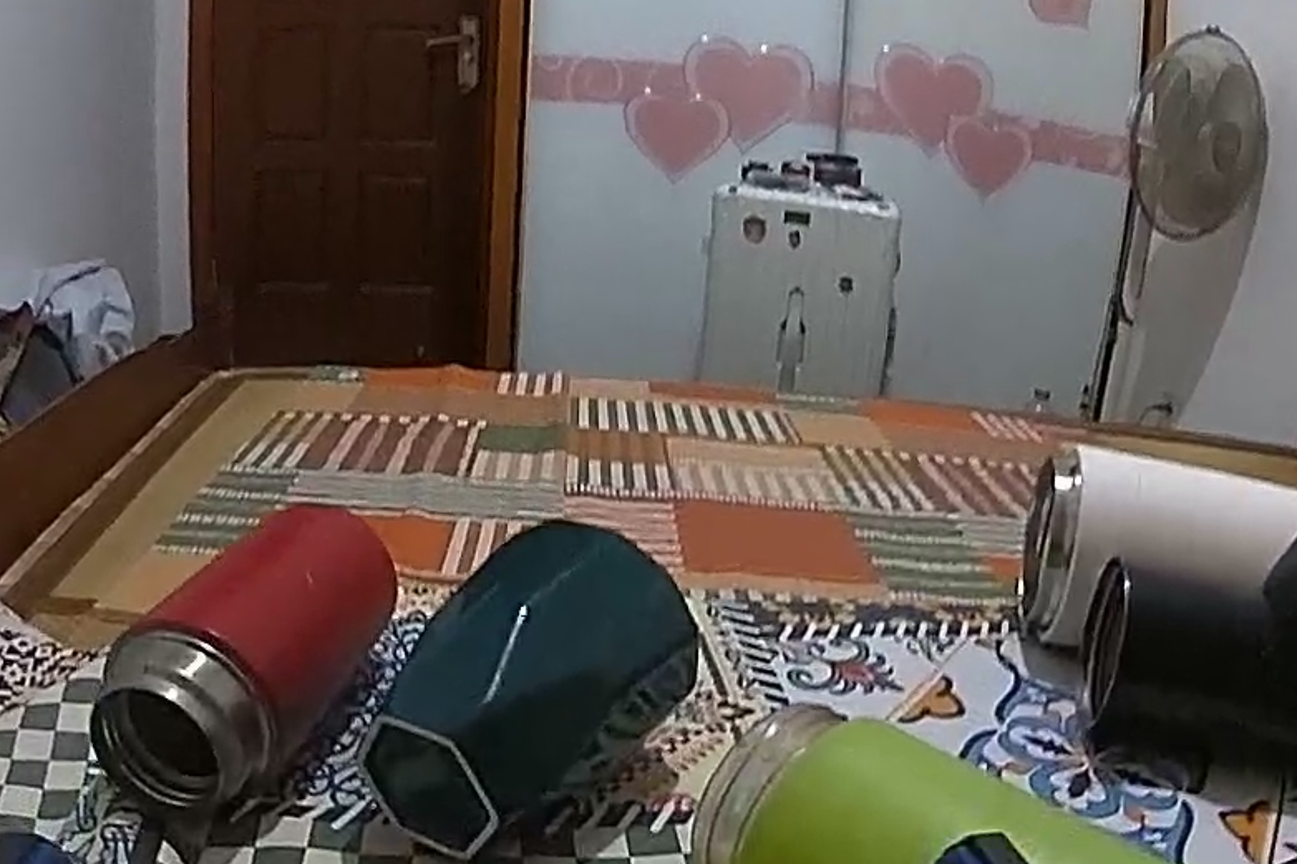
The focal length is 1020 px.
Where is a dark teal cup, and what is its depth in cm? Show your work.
Position in the image: (546, 669)
Edge pixels: (395, 820), (653, 562)
Apparent span = √((653 − 395)² + (820 − 562)²) = 365 px
Physical span ≈ 10.1 cm
Distance = focal length × physical span ÷ apparent span = 1020 × 10.1 ÷ 365 = 28.2 cm
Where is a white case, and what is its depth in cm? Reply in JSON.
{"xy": [803, 287], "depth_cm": 180.3}
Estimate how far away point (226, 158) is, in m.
2.689
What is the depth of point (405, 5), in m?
2.492
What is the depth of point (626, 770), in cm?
31.2
